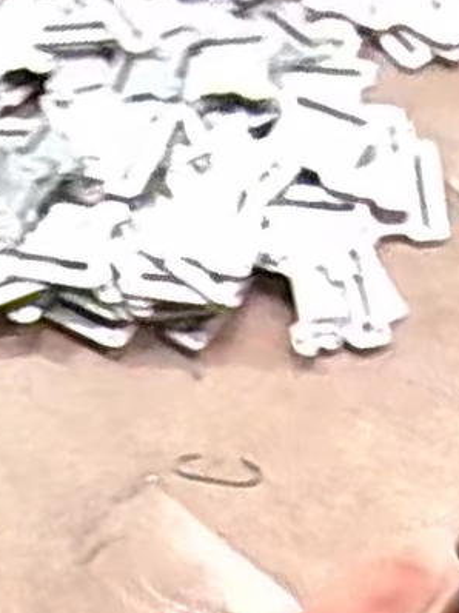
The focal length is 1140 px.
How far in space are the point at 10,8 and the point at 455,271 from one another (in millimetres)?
258

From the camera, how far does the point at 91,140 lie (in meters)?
0.532

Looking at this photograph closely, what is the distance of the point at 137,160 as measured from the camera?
1.720 ft

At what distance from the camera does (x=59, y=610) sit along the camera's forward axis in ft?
1.522

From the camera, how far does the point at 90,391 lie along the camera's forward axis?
50.7cm

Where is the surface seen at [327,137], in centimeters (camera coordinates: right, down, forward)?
(4.5, -7.6, 53.8)

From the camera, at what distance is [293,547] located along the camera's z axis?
47.2 cm

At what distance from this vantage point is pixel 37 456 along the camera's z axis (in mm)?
493

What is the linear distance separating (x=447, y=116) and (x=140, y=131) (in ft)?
0.522

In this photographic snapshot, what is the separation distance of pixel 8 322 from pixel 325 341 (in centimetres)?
14.3

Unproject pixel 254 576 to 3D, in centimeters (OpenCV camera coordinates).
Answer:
(1.1, 11.2, 46.2)

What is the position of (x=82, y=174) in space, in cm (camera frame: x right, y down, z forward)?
(-6.6, -5.8, 52.3)

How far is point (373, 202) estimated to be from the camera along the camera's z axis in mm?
538

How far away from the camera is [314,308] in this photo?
51.7 centimetres

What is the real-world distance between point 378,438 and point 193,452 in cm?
8.2

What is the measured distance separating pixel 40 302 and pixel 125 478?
0.088m

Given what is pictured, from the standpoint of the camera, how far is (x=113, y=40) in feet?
1.883
